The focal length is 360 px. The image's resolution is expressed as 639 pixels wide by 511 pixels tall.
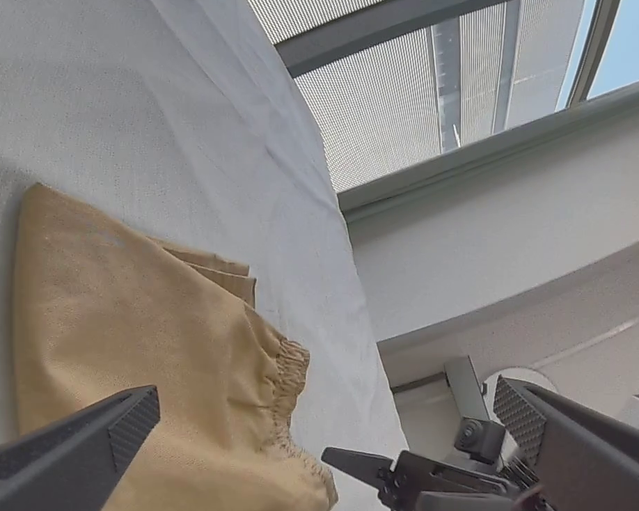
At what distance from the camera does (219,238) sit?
13.76 inches

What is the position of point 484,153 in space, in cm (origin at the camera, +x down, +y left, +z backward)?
(-56.0, -93.4, -187.4)

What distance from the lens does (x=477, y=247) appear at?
193.3 centimetres

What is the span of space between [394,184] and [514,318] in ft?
4.401

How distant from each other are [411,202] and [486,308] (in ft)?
2.450

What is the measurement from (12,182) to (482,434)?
1.144 feet

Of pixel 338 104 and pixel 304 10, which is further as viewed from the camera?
pixel 338 104

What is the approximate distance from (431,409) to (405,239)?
124.7 centimetres

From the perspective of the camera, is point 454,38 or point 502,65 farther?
point 502,65

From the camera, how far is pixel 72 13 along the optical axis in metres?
0.199

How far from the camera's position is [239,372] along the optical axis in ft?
0.817

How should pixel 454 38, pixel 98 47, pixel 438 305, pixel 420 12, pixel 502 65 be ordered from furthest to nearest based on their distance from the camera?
pixel 438 305
pixel 502 65
pixel 454 38
pixel 420 12
pixel 98 47

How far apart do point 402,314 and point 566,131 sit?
1.485 m

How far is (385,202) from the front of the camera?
208.6 centimetres

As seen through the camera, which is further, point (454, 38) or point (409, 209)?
point (409, 209)

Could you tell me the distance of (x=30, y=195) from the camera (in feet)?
0.448

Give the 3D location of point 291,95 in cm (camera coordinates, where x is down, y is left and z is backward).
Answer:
(-51.8, 9.3, -109.3)

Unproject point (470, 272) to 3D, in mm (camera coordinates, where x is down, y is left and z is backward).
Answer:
(106, -832, -1920)

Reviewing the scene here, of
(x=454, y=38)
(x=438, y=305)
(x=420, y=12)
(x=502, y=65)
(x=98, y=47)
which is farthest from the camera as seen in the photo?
(x=438, y=305)

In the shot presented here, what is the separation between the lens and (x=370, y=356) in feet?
2.936

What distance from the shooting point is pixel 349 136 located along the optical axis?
1697mm

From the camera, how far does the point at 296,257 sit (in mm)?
580

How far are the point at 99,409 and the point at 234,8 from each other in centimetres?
91.5
